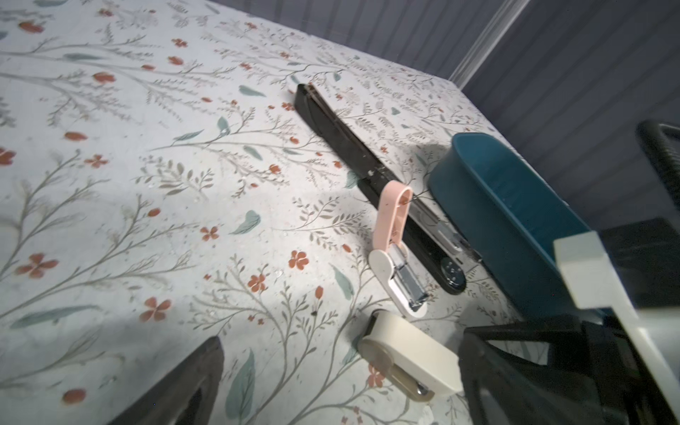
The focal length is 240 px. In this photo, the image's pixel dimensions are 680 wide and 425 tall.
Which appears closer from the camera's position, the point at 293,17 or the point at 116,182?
the point at 116,182

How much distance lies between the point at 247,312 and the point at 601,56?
826 millimetres

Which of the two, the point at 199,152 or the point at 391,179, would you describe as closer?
the point at 199,152

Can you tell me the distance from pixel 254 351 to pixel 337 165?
19.5 cm

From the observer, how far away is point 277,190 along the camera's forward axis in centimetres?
22.5

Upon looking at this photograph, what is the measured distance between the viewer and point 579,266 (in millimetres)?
122

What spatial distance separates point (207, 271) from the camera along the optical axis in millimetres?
162

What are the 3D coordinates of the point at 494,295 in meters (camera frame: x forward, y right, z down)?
(0.268, 0.173, 0.087)

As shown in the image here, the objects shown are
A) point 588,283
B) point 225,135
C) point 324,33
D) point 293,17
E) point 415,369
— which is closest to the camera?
point 588,283

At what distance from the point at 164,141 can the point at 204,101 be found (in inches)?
2.76

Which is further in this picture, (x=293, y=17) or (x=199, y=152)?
(x=293, y=17)

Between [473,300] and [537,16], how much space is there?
0.756 metres

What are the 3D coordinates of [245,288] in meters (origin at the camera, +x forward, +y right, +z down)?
(0.166, -0.066, 0.049)

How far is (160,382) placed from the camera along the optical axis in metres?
0.070

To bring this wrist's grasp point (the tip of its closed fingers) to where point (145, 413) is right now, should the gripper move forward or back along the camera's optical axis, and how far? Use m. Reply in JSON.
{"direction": "back", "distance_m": 0.033}

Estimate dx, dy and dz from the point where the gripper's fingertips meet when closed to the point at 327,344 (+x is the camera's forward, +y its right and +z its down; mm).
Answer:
(74, -8, 36)

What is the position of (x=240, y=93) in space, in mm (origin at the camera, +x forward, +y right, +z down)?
(282, -119, -131)

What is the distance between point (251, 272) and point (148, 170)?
4.33 inches

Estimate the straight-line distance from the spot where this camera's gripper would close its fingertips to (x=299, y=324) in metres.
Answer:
0.082

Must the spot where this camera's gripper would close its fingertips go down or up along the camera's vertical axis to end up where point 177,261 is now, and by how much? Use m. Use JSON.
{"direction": "up", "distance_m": 0.021}

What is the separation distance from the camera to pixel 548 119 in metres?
0.610

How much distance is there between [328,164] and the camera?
0.277 m

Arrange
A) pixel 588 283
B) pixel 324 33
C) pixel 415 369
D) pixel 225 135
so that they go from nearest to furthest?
1. pixel 588 283
2. pixel 415 369
3. pixel 225 135
4. pixel 324 33

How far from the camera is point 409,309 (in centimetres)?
20.3

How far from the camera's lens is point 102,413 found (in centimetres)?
11.1

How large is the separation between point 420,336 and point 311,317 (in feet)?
0.252

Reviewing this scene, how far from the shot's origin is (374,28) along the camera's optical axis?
0.563 meters
